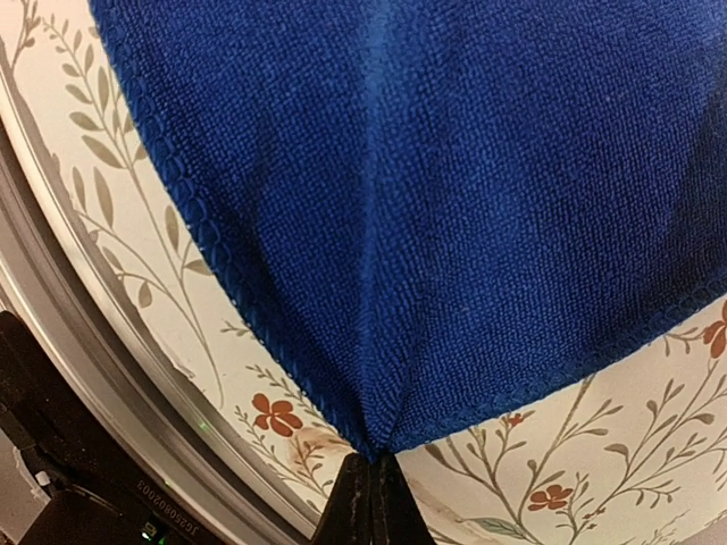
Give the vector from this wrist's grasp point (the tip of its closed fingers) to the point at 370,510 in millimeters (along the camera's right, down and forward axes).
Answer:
(0, -2, -23)

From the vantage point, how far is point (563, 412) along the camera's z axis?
0.290 ft

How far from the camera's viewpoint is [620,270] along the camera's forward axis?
69 millimetres

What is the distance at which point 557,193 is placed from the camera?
2.56 inches

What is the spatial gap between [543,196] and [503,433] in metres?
0.06

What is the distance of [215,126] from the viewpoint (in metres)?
0.07

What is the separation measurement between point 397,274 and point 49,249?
0.396ft

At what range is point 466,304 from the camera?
7.5 cm

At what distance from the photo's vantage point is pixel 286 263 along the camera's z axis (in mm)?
76

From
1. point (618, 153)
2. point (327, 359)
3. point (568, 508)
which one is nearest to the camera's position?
point (618, 153)

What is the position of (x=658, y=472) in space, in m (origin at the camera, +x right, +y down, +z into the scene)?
(0.104, 0.072, 0.096)

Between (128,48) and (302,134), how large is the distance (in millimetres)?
44

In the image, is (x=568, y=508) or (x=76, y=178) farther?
(x=568, y=508)

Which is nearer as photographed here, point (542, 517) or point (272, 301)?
point (272, 301)

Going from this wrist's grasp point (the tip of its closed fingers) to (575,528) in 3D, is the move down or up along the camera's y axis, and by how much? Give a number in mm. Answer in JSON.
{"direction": "down", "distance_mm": 46}

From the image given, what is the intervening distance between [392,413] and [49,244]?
0.13 metres

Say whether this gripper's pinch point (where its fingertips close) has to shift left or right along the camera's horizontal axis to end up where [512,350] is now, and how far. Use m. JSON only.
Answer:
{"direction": "right", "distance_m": 0.030}

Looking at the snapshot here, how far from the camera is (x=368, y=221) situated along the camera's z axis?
7.1 centimetres

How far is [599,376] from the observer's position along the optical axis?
0.08 meters

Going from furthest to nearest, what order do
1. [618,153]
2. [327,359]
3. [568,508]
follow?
[568,508] → [327,359] → [618,153]

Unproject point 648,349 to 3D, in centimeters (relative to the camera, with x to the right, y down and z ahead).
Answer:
(7.2, 2.0, 7.9)

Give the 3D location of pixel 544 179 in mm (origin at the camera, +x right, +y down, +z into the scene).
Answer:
(33, -17, 64)

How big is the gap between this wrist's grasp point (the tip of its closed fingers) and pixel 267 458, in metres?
0.03

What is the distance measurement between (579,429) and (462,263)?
0.211 feet

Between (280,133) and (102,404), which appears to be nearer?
(280,133)

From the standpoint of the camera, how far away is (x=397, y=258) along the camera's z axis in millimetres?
73

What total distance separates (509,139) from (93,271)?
4.95 inches
